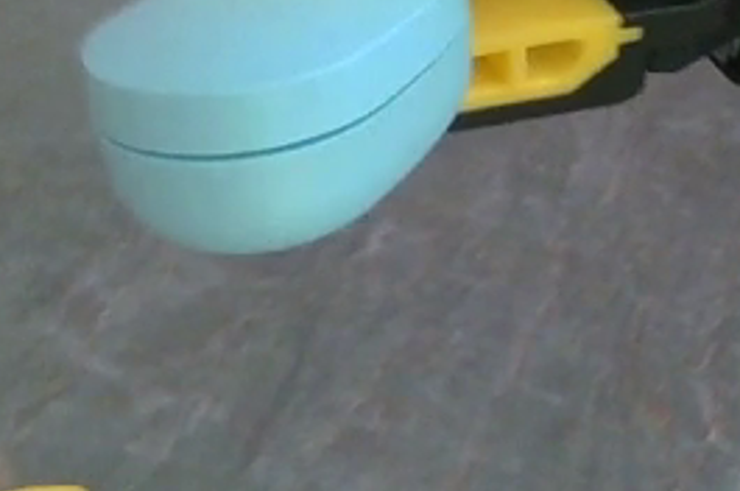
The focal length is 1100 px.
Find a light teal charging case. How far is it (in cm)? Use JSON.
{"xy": [266, 99], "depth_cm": 12.5}
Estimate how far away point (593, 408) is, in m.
0.512
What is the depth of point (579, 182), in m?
0.625
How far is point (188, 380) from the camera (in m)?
0.475
